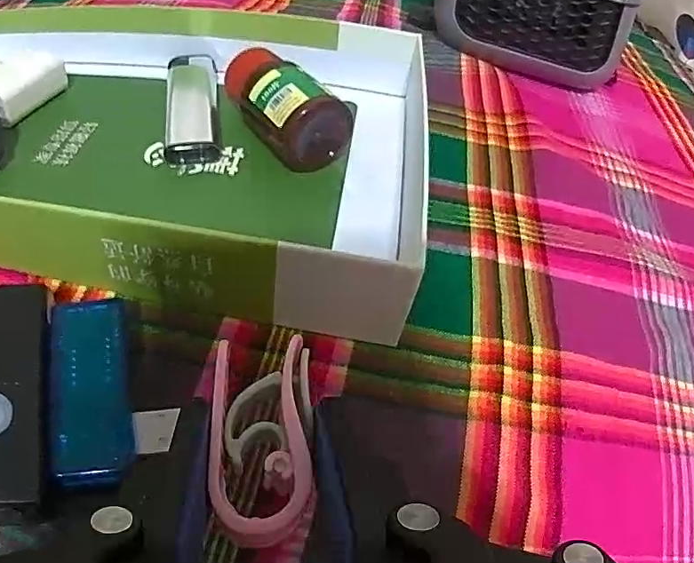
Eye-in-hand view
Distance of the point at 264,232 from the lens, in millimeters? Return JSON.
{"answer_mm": 184}
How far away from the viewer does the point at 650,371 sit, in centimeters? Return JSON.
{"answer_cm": 16.8}
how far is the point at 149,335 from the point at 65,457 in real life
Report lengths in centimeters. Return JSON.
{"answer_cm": 5.0}
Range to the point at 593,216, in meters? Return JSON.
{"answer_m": 0.215}
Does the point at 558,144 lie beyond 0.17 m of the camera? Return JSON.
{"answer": true}
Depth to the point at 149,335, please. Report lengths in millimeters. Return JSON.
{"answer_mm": 153}
